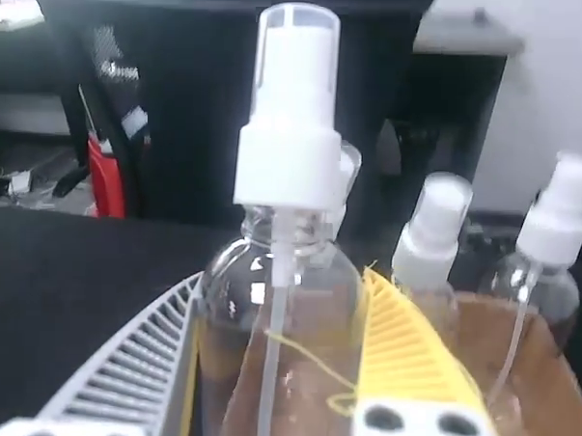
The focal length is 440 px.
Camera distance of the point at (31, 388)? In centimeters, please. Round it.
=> 26 cm
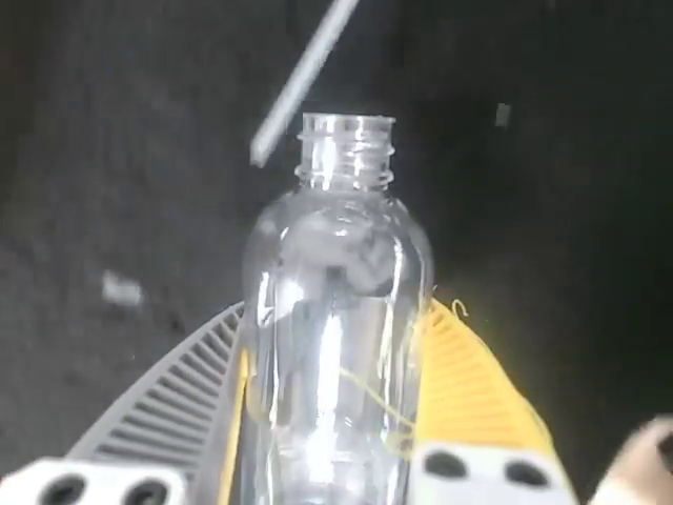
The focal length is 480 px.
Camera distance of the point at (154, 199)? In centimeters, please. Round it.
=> 16 cm
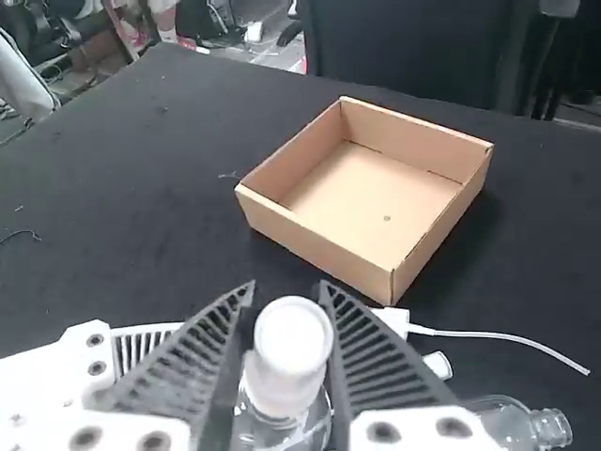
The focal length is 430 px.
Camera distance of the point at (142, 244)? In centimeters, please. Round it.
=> 38 cm
